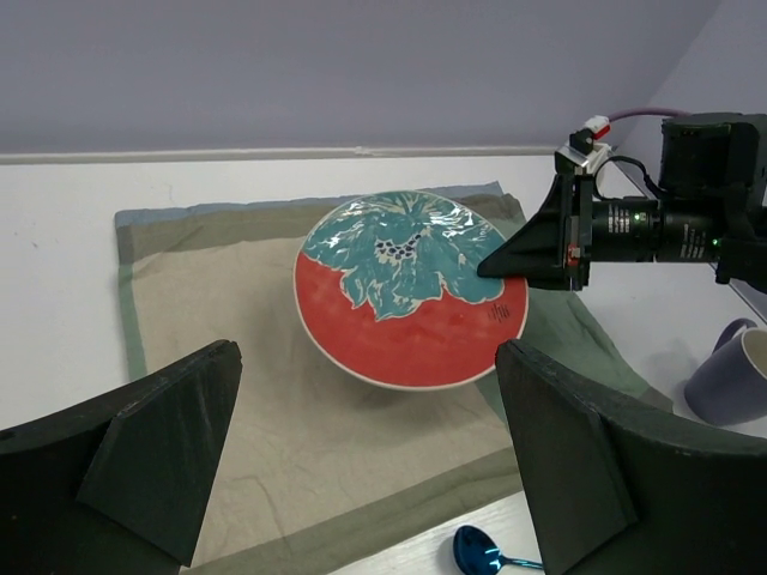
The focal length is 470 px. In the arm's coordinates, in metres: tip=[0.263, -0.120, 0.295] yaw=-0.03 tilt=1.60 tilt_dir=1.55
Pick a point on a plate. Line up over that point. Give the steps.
Plate: at (396, 304)
Spot straight below the gripper: (301, 551)
Offset right in the image ≈ 0.058 m
Offset up in the image ≈ 0.191 m
Image right, in the arm's axes = (cos(yaw), sin(yaw)) = (cos(-0.03), sin(-0.03)) = (1.000, -0.030)
Image up, in the arm's axes = (-sin(yaw), cos(yaw)) = (0.030, 1.000)
Move = offset right × image right + offset up × image up = 0.058 × (1.000, -0.030) + 0.191 × (0.030, 1.000) = (0.064, 0.189) m
Target = tip + move = (0.263, -0.120) + (0.064, 0.189) = (0.327, 0.069) m
Distance to move = √(0.064² + 0.189²) = 0.200 m
Lined up to begin with (within 0.02 m)? 0.200 ≥ 0.02, so no
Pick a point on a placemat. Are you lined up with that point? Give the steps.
Placemat: at (339, 467)
Spot straight below the gripper: (301, 551)
Offset right in the image ≈ 0.025 m
Offset up in the image ≈ 0.066 m
Image right, in the arm's axes = (cos(yaw), sin(yaw)) = (cos(-0.03), sin(-0.03)) = (1.000, -0.030)
Image up, in the arm's axes = (-sin(yaw), cos(yaw)) = (0.030, 1.000)
Move = offset right × image right + offset up × image up = 0.025 × (1.000, -0.030) + 0.066 × (0.030, 1.000) = (0.027, 0.065) m
Target = tip + move = (0.263, -0.120) + (0.027, 0.065) = (0.290, -0.055) m
Distance to move = √(0.027² + 0.065²) = 0.070 m
Lined up (within 0.02 m)? 0.070 ≥ 0.02, so no
